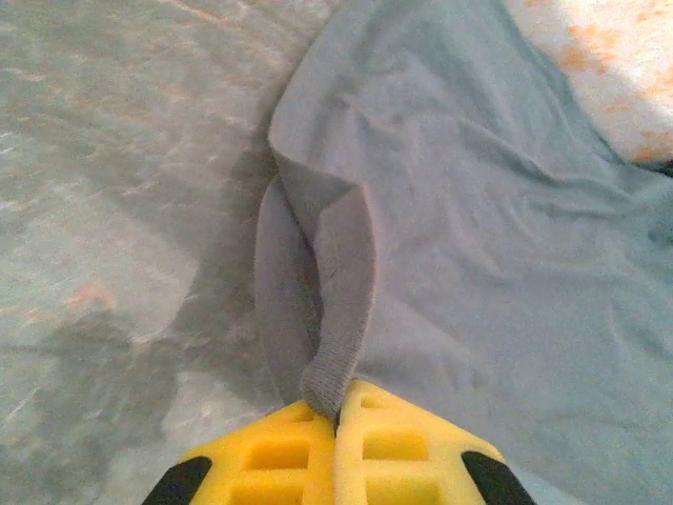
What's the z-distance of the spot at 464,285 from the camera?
Around 12.2 inches.
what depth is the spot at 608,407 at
Around 14.4 inches.
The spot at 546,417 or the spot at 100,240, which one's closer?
The spot at 100,240.
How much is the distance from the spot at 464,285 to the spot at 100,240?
Around 9.5 inches.
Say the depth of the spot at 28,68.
Around 7.8 inches.
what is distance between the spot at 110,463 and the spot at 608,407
Around 15.5 inches.
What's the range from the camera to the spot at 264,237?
Around 8.5 inches.
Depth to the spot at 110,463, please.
Around 7.3 inches.
